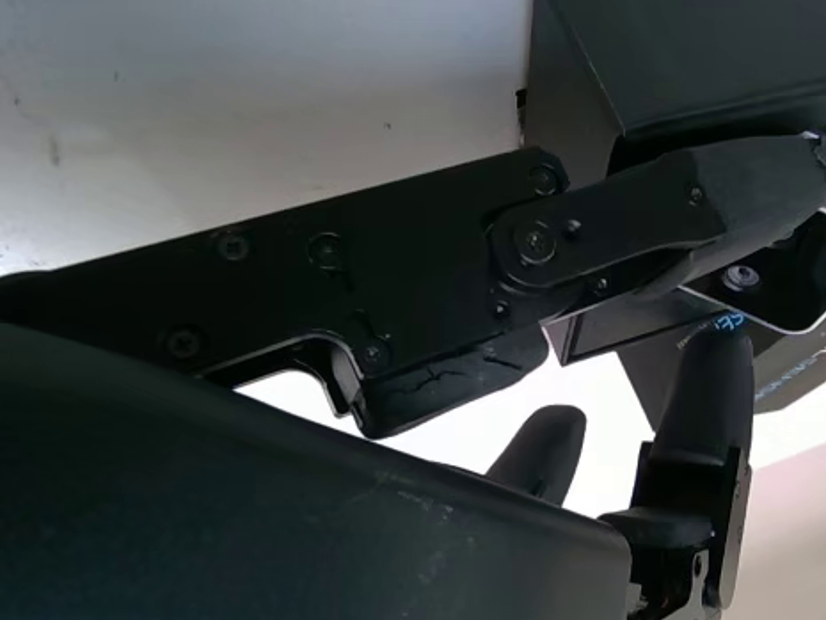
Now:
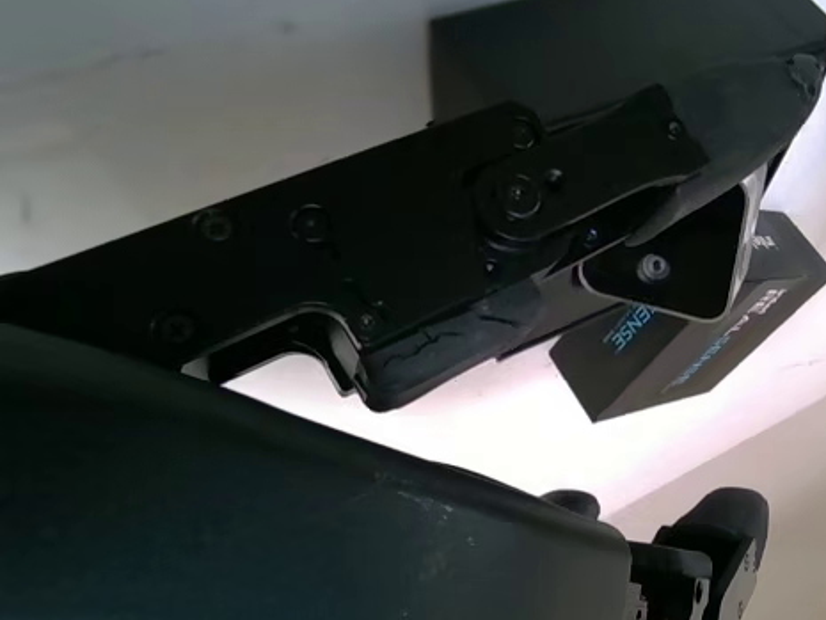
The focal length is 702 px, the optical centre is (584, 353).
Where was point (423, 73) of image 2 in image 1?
[519, 37]
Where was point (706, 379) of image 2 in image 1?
[780, 398]
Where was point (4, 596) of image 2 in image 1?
on the gripper
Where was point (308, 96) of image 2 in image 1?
[382, 52]
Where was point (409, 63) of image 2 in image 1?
[503, 23]
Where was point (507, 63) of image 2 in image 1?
[619, 34]
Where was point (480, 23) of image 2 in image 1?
out of view
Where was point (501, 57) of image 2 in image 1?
[613, 27]
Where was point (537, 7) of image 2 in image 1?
out of view
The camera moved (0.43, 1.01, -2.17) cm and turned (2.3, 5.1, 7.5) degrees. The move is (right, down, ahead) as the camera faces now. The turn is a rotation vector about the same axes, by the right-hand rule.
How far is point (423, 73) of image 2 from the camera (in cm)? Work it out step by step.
Match in image 1: (519, 37)
Lens distortion: small
With the camera's turn undone = (519, 37) rotated by (-2.3, -5.1, -7.5) degrees = (418, 81)
Shift in y = 81 − 73 = 8 px, too small to triangulate
Estimated depth ≈ 14.4 cm
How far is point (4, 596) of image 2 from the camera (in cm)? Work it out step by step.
Match in image 1: it moves with the camera, so can't triangulate
Estimated depth ≈ 4.3 cm
